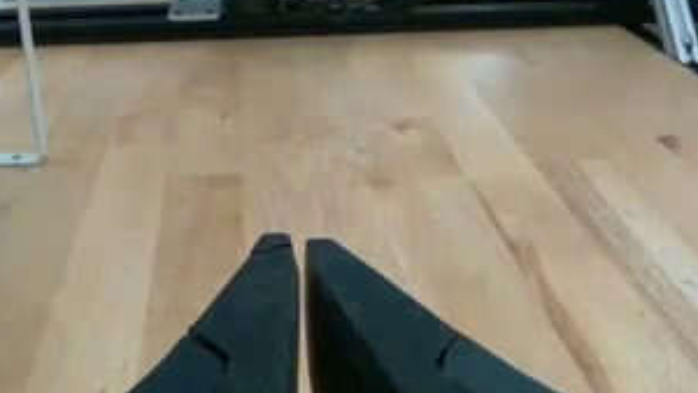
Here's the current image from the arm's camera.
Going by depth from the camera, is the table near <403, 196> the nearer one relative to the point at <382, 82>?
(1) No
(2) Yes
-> (2) Yes
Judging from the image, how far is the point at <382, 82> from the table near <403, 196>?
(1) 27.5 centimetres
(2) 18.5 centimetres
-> (2) 18.5 centimetres
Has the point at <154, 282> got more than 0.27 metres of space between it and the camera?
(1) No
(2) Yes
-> (2) Yes
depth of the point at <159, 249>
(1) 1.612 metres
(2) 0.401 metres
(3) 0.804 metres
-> (2) 0.401 metres
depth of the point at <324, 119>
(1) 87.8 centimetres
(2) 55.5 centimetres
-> (2) 55.5 centimetres
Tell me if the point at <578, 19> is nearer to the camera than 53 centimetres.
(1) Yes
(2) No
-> (2) No
